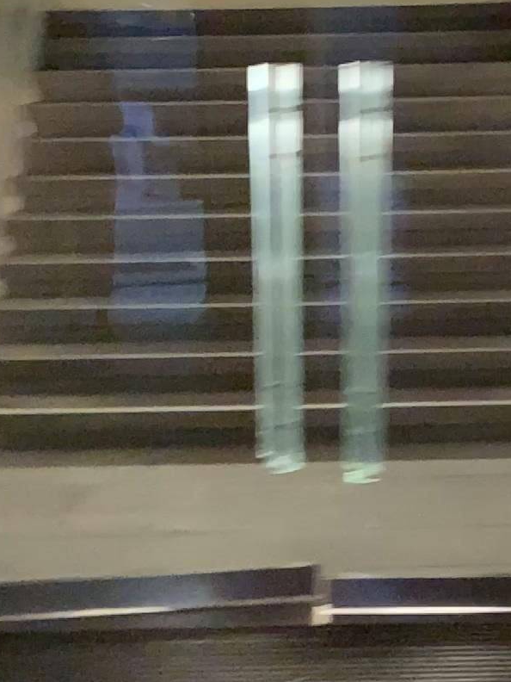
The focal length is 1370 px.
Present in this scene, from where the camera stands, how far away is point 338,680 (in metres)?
3.55

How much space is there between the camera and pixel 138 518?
4.68m

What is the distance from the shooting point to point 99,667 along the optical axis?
3.65 meters

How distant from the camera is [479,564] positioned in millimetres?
4192

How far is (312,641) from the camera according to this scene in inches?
149
